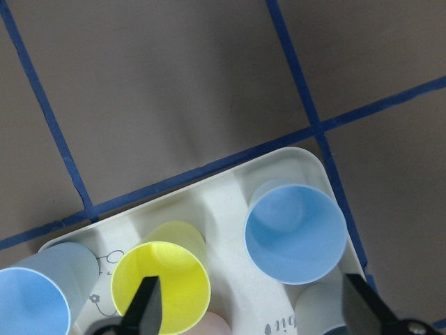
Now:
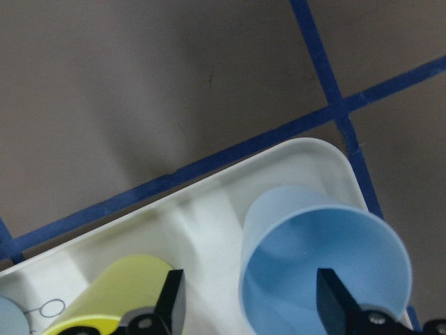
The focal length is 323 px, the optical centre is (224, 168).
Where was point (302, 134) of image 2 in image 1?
[292, 144]
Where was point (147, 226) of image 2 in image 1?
[183, 202]
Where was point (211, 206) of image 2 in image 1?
[228, 190]
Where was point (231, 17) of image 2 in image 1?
[247, 66]
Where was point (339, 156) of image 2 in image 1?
[315, 160]
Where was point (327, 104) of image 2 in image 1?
[309, 125]
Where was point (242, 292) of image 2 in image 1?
[244, 232]
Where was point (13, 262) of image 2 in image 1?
[92, 222]
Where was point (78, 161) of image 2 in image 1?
[141, 156]
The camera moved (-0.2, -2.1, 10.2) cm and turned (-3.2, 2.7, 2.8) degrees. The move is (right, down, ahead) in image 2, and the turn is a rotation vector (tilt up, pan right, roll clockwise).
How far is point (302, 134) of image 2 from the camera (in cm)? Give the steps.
In image 1: (292, 144)
Lens distortion: small
With the camera's turn undone = (292, 144) rotated by (3.2, -2.7, -2.8) degrees = (275, 123)
Parallax in x = 275 - 302 = -27 px
Pixels from centre = 275 - 224 = 51 px
Depth = (focal length * move right - pixels from centre * move ahead) / parallax = (323 * (-0.2) - 51 * 10.2) / (-27) = (-64.6 - 520.2) / (-27) = -584.8 / (-27) = 21.7 cm
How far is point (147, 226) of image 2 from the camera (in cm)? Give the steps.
In image 1: (183, 202)
Lens distortion: small
With the camera's turn undone = (183, 202) rotated by (3.2, -2.7, -2.8) degrees = (169, 186)
Parallax in y = 186 - 226 = -40 px
Pixels from centre = 186 - 168 = 18 px
Depth = (focal length * move down - pixels from centre * move ahead) / parallax = (323 * (-2.1) - 18 * 10.2) / (-40) = (-678.3 - 183.6) / (-40) = -861.9 / (-40) = 21.5 cm
